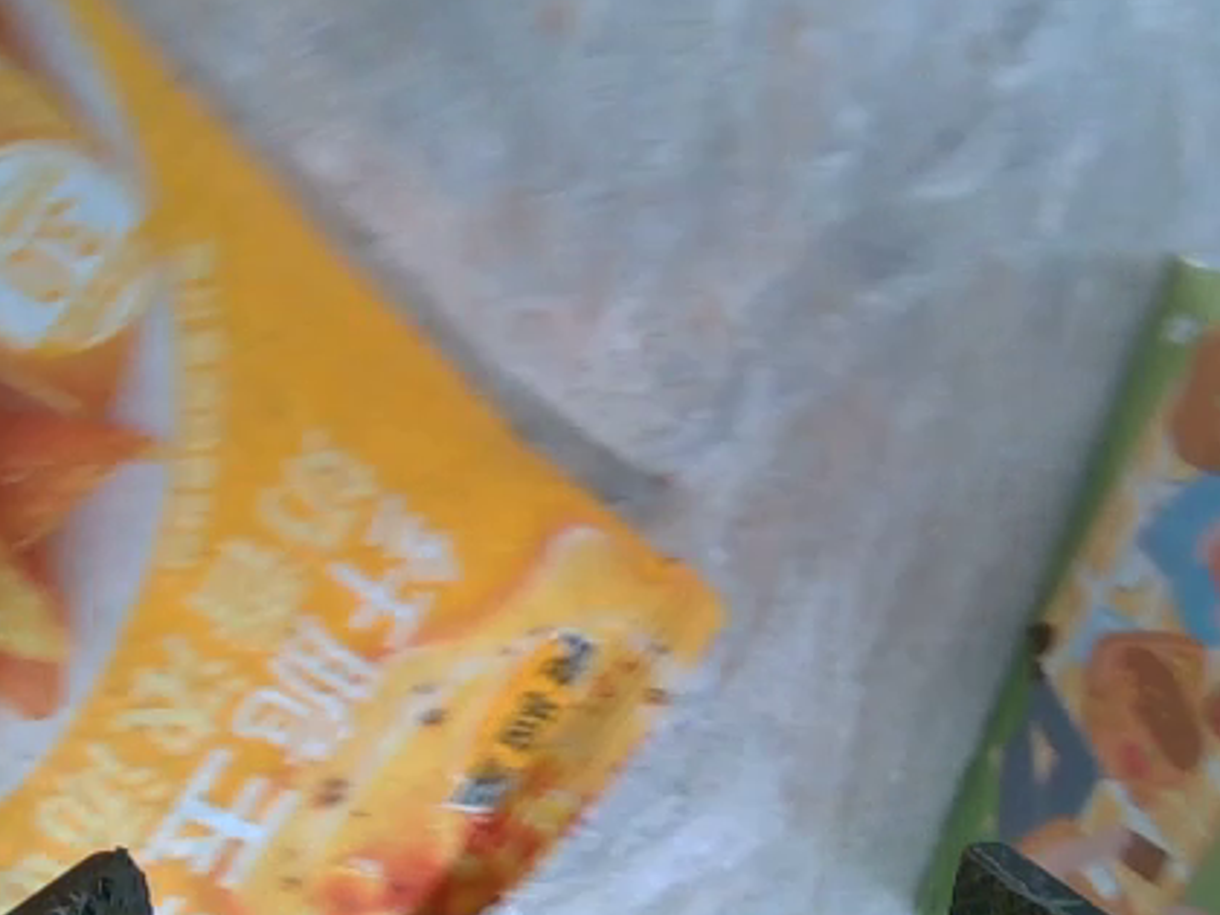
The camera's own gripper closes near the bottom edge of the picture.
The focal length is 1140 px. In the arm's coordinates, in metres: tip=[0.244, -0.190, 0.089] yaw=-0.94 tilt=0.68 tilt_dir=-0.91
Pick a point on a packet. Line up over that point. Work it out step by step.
Packet: at (53, 524)
Going straight down, the gripper lands at: (240, 628)
Gap right in the picture ≈ -0.018 m
Gap up in the picture ≈ 0.018 m
Picture right, in the arm's axes = (cos(yaw), sin(yaw)) = (cos(-0.94), sin(-0.94)) = (0.590, -0.808)
Picture up, in the arm's axes = (-sin(yaw), cos(yaw)) = (0.808, 0.590)
Move = gap right × picture right + gap up × picture up = -0.018 × (0.590, -0.808) + 0.018 × (0.808, 0.590) = (0.004, 0.025) m
Target = tip + move = (0.244, -0.190) + (0.004, 0.025) = (0.248, -0.165) m
Length of the move = √(0.004² + 0.025²) = 0.025 m
Lined up before moving (within 0.02 m)? 0.025 ≥ 0.02, so no
